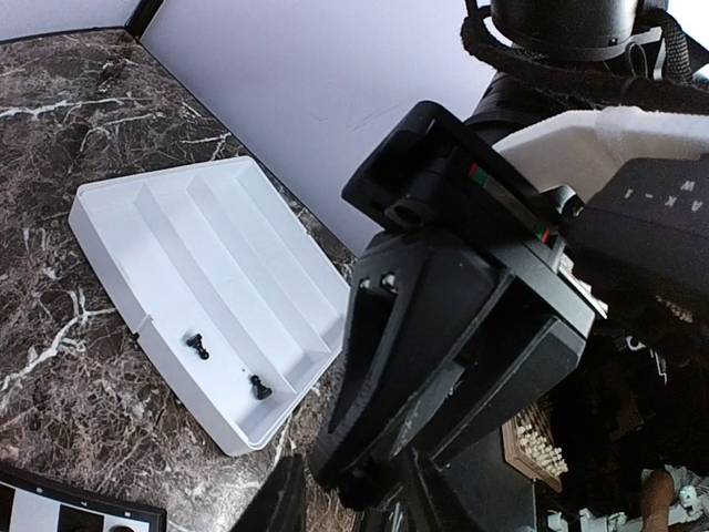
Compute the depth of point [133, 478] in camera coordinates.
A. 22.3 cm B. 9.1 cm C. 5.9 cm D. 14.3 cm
A
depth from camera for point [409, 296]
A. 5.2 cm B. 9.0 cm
B
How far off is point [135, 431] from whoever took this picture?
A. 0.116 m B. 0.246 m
B
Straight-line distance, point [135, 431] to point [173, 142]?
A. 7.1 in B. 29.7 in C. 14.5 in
C
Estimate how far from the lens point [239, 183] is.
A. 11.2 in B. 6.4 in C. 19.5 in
C
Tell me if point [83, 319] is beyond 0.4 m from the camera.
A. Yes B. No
B
